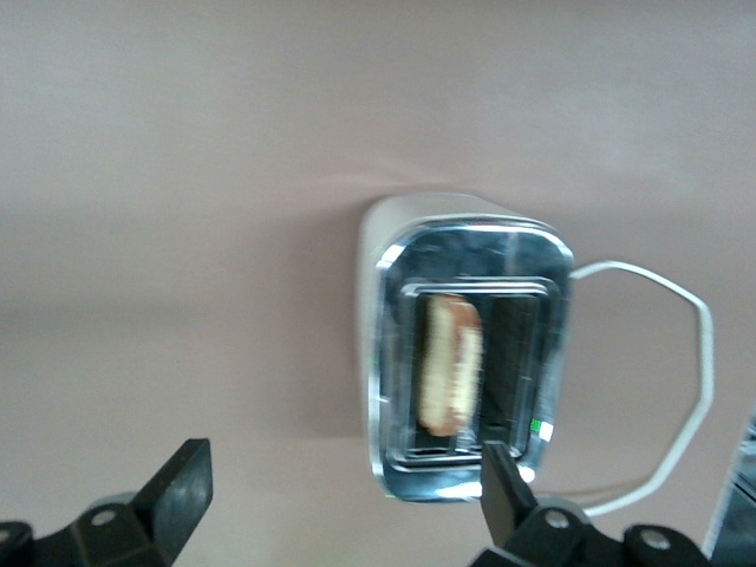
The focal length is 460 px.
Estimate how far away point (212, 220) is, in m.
0.470
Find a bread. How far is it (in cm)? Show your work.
Location: (450, 359)
Edge pixels: (443, 436), (457, 297)
Span in pixels = √((457 - 443)² + (436 - 297)²) = 140 px
Actual span ≈ 10.9 cm
Distance from the camera = focal length × actual span / span in pixels = 460 × 10.9 / 140 = 35.8 cm
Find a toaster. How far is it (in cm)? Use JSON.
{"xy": [471, 241], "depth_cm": 32.2}
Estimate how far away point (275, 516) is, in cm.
59.4
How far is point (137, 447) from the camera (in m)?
0.539
